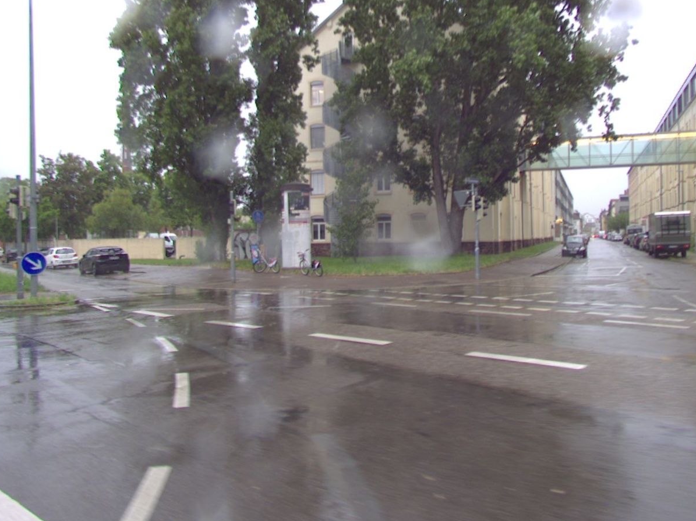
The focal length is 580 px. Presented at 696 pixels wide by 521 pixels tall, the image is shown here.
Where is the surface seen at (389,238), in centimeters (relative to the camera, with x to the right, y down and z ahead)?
(398, -200, 5422)

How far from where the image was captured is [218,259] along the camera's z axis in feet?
114

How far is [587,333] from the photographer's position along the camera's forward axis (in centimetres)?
894

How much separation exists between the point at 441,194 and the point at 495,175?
3677mm

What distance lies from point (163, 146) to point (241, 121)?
4.24 metres

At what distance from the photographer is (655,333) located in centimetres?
922

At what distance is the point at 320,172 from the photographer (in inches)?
1900

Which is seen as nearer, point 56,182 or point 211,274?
point 211,274

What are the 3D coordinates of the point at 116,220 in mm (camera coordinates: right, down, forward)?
(-21806, -3724, 56065)

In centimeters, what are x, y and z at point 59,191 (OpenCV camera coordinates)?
(-3378, -797, 6981)

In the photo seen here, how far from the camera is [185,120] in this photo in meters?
30.1

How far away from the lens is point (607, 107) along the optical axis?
96.6ft

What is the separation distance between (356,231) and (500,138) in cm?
998

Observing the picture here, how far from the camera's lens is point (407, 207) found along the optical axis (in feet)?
149

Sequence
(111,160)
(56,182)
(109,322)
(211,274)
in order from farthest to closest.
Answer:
(111,160)
(56,182)
(211,274)
(109,322)

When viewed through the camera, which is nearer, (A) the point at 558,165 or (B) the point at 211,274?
(B) the point at 211,274

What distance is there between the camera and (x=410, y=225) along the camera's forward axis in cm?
4553

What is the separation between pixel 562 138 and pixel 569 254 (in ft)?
57.2

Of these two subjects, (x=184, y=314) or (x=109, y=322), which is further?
(x=184, y=314)

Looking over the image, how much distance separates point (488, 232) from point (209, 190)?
67.7 feet

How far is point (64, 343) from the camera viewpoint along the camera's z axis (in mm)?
15802

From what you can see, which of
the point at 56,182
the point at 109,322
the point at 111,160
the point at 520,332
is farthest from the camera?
the point at 111,160

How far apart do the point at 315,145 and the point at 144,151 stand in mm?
23664
